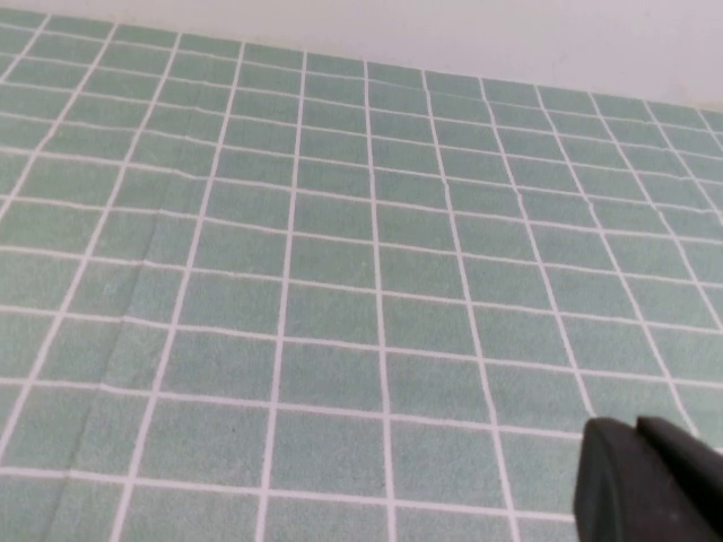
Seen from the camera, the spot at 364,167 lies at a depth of 45.7cm.
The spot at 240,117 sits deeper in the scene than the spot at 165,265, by 12.5cm.
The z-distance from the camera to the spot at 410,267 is 38.8cm.
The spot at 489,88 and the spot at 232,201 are 28.3cm apart.
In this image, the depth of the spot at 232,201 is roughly 40.3cm.
